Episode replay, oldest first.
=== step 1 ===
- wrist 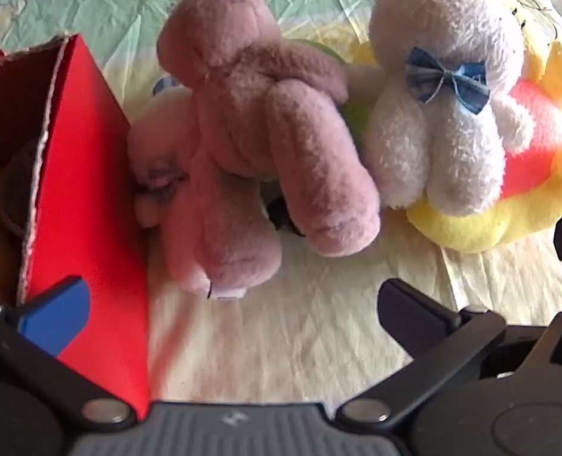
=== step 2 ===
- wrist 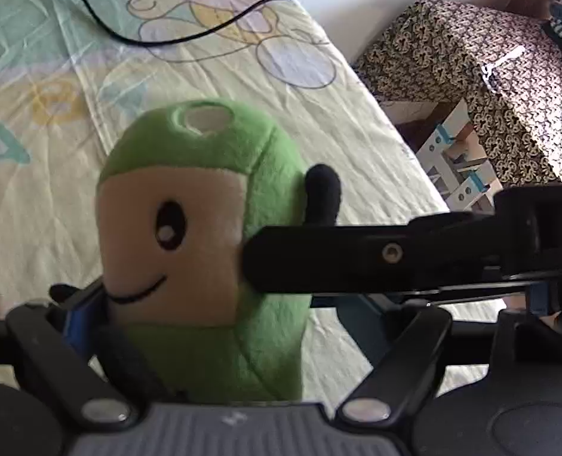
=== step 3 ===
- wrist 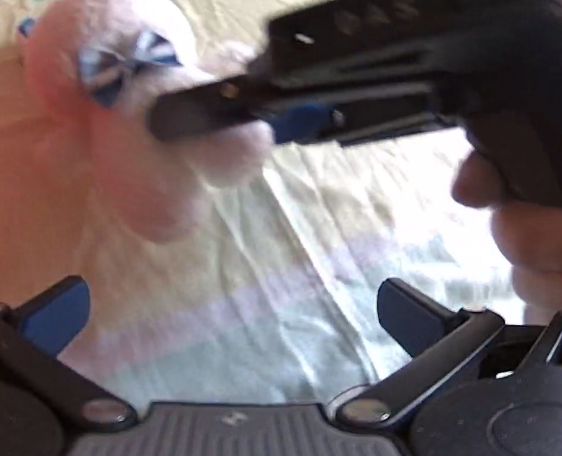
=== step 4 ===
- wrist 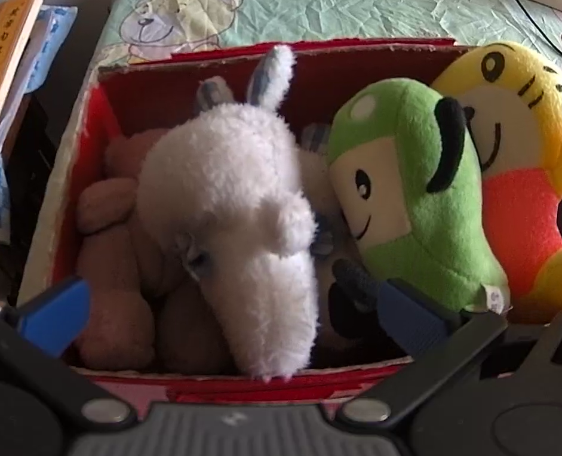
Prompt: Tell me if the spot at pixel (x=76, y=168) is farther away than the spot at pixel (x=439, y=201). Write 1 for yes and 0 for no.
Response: 1

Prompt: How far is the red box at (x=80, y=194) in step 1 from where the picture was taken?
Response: 7.6 inches.

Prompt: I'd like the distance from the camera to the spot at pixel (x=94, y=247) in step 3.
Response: 7.1 inches.

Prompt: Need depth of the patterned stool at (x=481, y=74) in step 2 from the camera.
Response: 27.6 inches.

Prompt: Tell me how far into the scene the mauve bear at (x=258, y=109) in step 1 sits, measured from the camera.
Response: 7.1 inches.

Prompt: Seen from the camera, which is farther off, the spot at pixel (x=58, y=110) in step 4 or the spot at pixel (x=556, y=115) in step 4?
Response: The spot at pixel (x=58, y=110) in step 4.

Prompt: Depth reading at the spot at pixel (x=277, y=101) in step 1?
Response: 6.9 inches.

